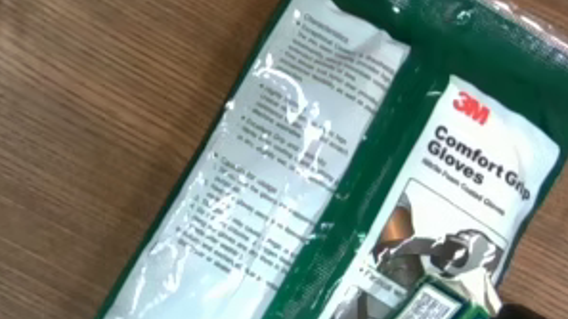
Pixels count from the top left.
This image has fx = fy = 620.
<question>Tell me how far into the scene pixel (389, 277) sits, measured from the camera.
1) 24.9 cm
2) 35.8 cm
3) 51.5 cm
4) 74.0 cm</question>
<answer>1)</answer>
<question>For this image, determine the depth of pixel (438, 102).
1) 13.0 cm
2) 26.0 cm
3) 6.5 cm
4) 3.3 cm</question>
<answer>2)</answer>
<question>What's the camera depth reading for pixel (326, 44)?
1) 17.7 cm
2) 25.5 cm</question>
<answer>2)</answer>
